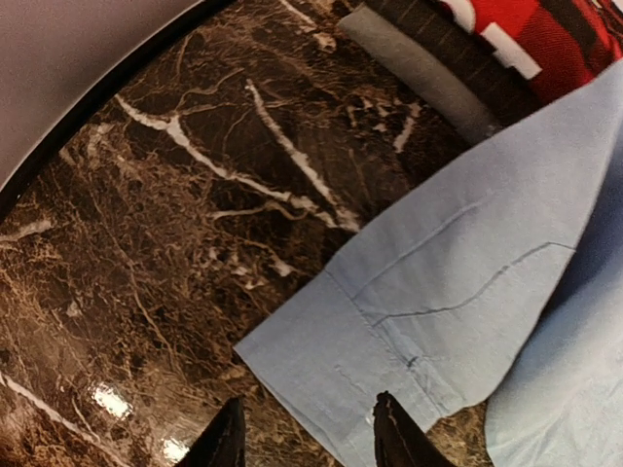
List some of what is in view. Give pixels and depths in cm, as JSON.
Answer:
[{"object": "cuff", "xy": [389, 360], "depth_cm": 16.0}]

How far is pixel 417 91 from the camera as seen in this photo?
17.8 cm

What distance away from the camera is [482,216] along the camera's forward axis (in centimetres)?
11.0

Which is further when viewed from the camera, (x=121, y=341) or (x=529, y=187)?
(x=121, y=341)

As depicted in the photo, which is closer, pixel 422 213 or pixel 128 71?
pixel 422 213

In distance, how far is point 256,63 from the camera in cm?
16.6

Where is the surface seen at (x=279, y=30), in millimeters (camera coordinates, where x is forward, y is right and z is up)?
(172, -14, 121)

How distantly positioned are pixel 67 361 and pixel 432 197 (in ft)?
0.593

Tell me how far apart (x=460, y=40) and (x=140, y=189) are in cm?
16.9

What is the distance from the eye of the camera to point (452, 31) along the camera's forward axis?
0.127m

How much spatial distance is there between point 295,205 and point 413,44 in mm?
107

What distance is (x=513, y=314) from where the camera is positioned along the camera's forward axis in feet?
0.420

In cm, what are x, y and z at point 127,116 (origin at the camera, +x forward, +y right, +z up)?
(14.8, -9.0, 6.1)

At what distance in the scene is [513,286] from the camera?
12.1 cm

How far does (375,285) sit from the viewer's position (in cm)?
15.4

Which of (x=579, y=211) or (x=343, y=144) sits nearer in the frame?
(x=579, y=211)

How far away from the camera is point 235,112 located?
16.0 centimetres

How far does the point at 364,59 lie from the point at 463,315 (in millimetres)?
153
